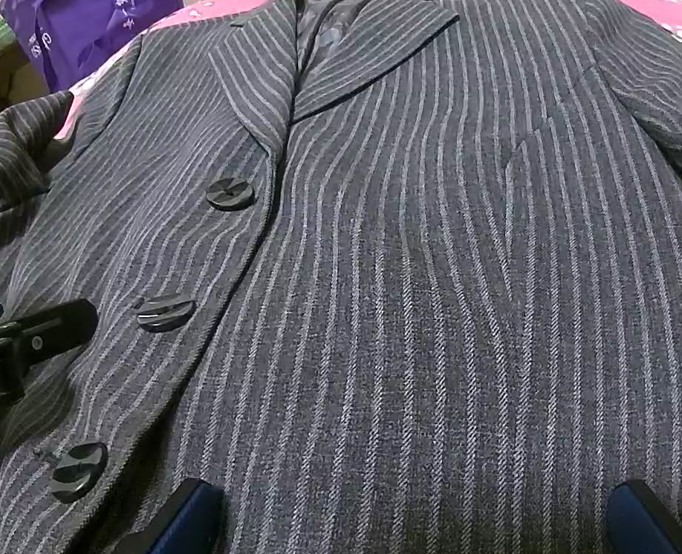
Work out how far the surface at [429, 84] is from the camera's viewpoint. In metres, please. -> Depth: 0.237 metres.
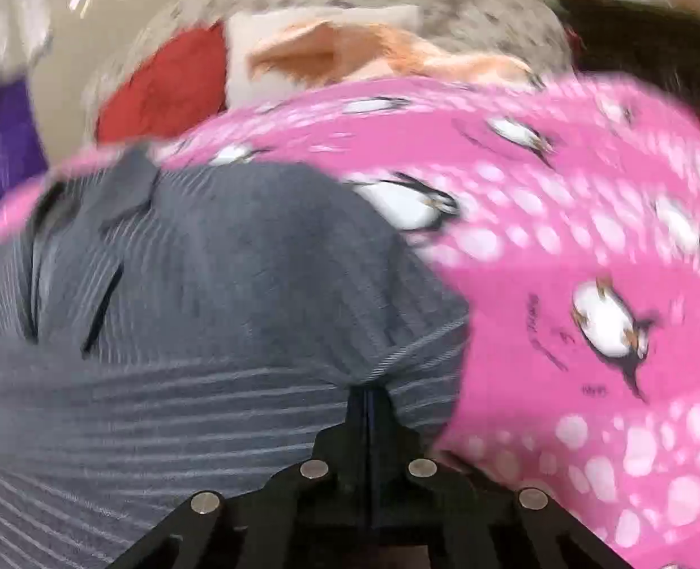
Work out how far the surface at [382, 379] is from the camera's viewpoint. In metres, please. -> Depth: 0.113 metres.
